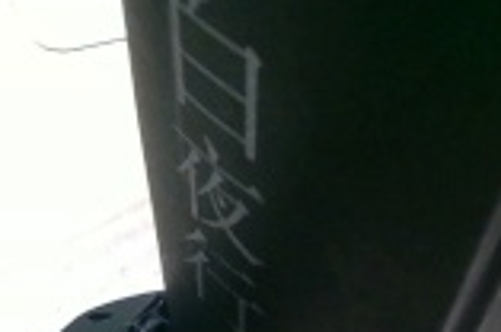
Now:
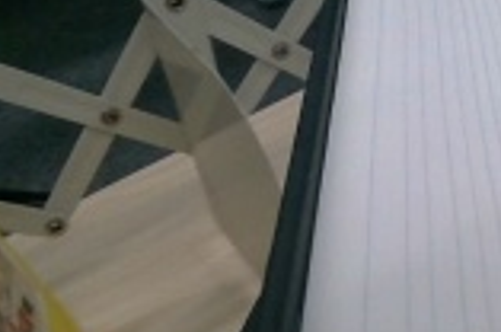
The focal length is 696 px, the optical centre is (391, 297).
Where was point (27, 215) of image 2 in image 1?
out of view
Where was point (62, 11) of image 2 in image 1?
out of view
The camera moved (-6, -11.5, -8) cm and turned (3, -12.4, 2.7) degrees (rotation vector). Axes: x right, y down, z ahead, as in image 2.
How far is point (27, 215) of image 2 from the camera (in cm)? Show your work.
Same point in image 1: out of view, so can't triangulate
Depth ~ 31.5 cm
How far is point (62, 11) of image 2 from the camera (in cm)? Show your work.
Same point in image 1: out of view, so can't triangulate
Depth ~ 174.7 cm
